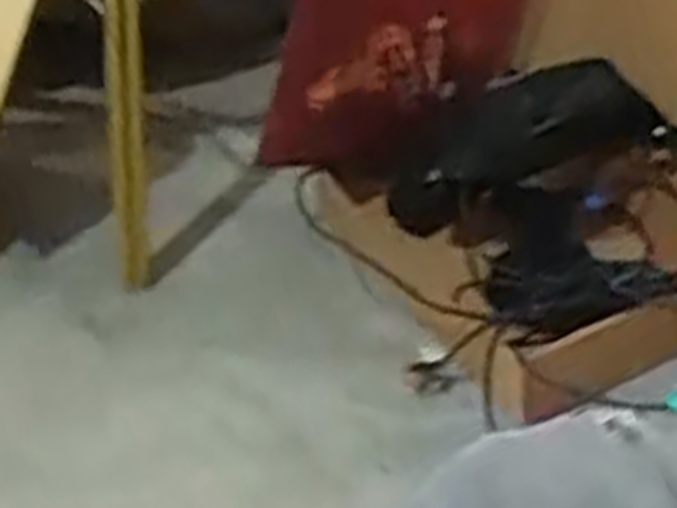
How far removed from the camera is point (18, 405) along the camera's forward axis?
1128mm

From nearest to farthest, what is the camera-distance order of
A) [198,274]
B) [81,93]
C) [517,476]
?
[517,476], [198,274], [81,93]

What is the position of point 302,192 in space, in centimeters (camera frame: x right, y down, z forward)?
(-3.3, -5.7, 127.1)

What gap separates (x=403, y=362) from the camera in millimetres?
1190

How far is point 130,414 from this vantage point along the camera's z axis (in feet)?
3.72

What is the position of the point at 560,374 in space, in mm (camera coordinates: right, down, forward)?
(182, 98, 1126)

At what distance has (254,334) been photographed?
1.19 metres

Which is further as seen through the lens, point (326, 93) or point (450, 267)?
point (450, 267)

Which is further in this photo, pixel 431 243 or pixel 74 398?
pixel 431 243

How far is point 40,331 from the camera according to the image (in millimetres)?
1190

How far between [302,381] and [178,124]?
0.34 metres

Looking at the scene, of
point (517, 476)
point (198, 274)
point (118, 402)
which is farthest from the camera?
point (198, 274)

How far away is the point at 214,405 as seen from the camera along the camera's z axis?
1147 millimetres

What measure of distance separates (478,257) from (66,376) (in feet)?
1.26

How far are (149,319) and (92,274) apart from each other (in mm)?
68

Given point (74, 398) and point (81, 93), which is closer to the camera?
point (74, 398)

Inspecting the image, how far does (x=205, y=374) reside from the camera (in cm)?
115.7

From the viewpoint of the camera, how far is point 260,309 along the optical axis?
3.986 ft

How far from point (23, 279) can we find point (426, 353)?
0.36 meters

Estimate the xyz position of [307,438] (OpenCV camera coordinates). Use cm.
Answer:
(-2.5, 15.1, 114.3)

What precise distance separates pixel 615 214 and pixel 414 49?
0.833 ft

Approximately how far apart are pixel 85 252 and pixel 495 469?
71.9 cm

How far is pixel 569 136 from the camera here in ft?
3.93
